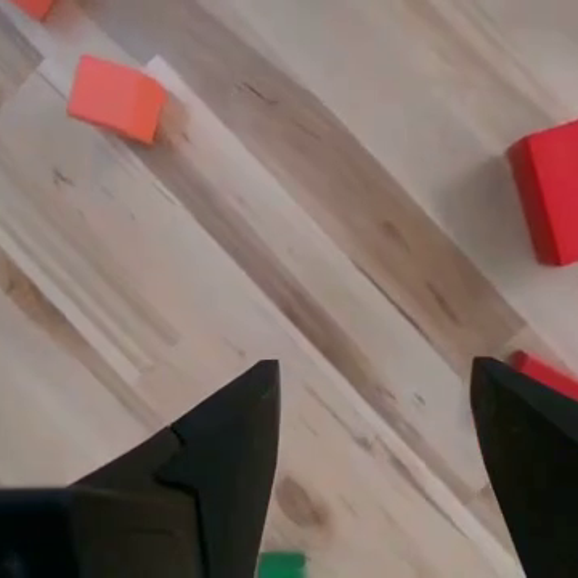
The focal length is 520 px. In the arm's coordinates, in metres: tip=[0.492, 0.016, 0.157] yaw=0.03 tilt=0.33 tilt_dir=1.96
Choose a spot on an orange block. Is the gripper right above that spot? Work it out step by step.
Orange block: pixel (118, 97)
Spot straight below the gripper: (391, 310)
Offset right in the image ≈ -0.128 m
Offset up in the image ≈ 0.101 m
Image right, in the arm's axes = (cos(yaw), sin(yaw)) = (cos(0.03), sin(0.03)) = (1.000, 0.030)
Image up, in the arm's axes = (-sin(yaw), cos(yaw)) = (-0.030, 1.000)
Move = offset right × image right + offset up × image up = -0.128 × (1.000, 0.030) + 0.101 × (-0.030, 1.000) = (-0.131, 0.097) m
Goal = tip + move = (0.492, 0.016) + (-0.131, 0.097) = (0.361, 0.113) m
Distance to move = √((-0.131)² + 0.097²) = 0.163 m
Lined up (within 0.02 m)? 0.163 ≥ 0.02, so no
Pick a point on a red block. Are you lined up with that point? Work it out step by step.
Red block: pixel (556, 169)
Spot straight below the gripper: (391, 310)
Offset right in the image ≈ 0.072 m
Offset up in the image ≈ 0.066 m
Image right, in the arm's axes = (cos(yaw), sin(yaw)) = (cos(0.03), sin(0.03)) = (1.000, 0.030)
Image up, in the arm's axes = (-sin(yaw), cos(yaw)) = (-0.030, 1.000)
Move = offset right × image right + offset up × image up = 0.072 × (1.000, 0.030) + 0.066 × (-0.030, 1.000) = (0.070, 0.068) m
Goal = tip + move = (0.492, 0.016) + (0.070, 0.068) = (0.562, 0.084) m
Distance to move = √(0.070² + 0.068²) = 0.098 m
Lined up (within 0.02 m)? 0.098 ≥ 0.02, so no
